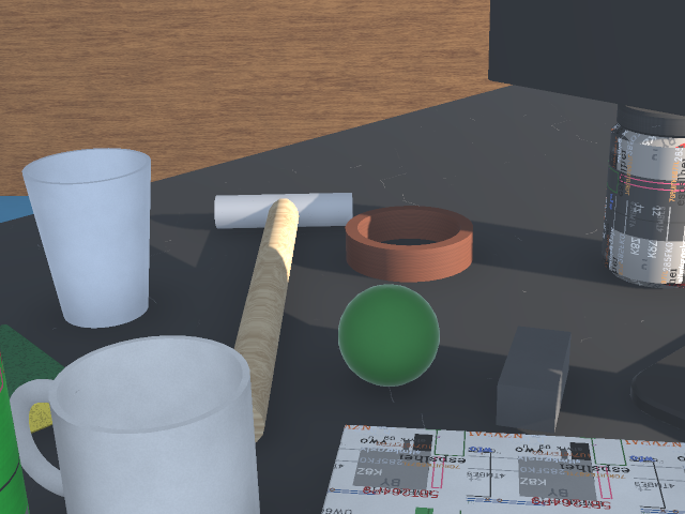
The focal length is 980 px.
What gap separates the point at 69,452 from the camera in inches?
14.76

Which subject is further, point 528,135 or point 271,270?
point 528,135

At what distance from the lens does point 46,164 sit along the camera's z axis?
0.635 meters

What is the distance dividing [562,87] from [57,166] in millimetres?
328

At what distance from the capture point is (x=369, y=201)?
84.6 cm

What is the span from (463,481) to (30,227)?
51.0 centimetres

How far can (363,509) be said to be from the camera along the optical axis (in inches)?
16.11

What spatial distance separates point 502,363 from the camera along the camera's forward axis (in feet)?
1.870

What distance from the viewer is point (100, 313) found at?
624mm

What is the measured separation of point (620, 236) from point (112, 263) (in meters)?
0.336

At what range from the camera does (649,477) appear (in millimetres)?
425

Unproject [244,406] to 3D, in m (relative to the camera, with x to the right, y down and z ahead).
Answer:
(-0.039, 0.059, 0.388)

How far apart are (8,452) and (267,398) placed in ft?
0.548

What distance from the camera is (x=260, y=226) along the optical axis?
78.7 cm

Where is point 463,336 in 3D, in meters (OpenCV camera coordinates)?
(0.075, 0.049, 0.603)

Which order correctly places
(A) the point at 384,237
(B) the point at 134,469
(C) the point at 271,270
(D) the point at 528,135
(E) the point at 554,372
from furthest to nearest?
1. (D) the point at 528,135
2. (A) the point at 384,237
3. (C) the point at 271,270
4. (E) the point at 554,372
5. (B) the point at 134,469
